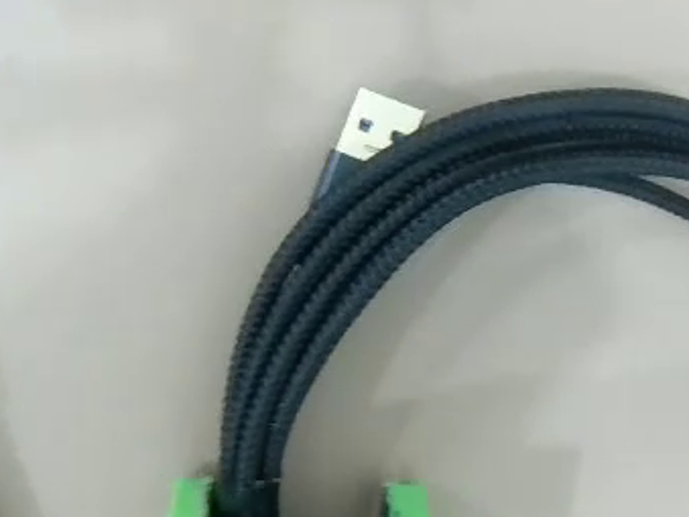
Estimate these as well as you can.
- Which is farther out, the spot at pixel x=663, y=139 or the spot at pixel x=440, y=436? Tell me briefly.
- I think the spot at pixel x=440, y=436.
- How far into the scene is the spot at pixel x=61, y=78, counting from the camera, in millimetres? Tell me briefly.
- Roughly 131 millimeters.
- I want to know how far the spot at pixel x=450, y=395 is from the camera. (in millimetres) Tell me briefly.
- Maybe 146 millimeters.
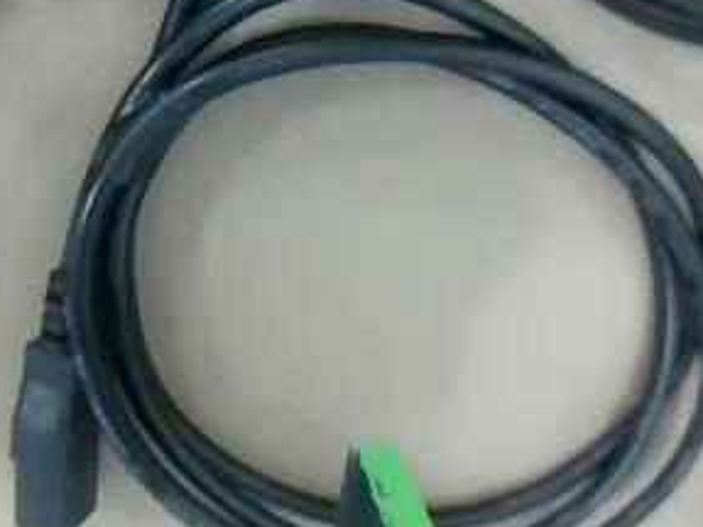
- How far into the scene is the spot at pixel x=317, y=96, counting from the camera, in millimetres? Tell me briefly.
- Roughly 193 millimeters.
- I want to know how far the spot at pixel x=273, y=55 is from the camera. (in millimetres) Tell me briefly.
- Maybe 177 millimeters.
